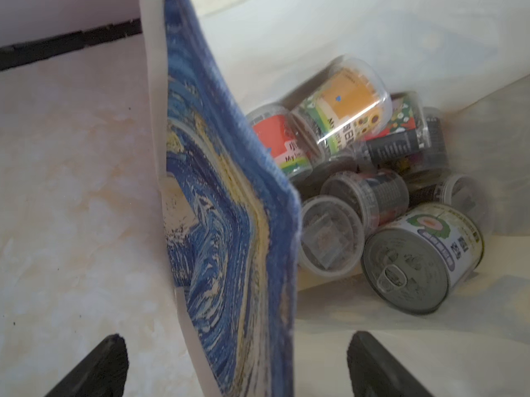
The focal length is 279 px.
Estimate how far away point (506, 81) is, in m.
0.256
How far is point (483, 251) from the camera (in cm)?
26.5
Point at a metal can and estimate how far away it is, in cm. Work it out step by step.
Pixel: (422, 256)
Endpoints: (380, 296), (462, 211)
Span in pixels = sqrt((462 - 380)^2 + (296 - 211)^2) = 118 px
Physical span ≈ 10.9 cm
Distance from the camera = focal length * physical span / span in pixels = 279 * 10.9 / 118 = 25.8 cm
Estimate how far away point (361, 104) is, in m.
0.228
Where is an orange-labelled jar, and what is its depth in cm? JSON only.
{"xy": [341, 102], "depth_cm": 22.7}
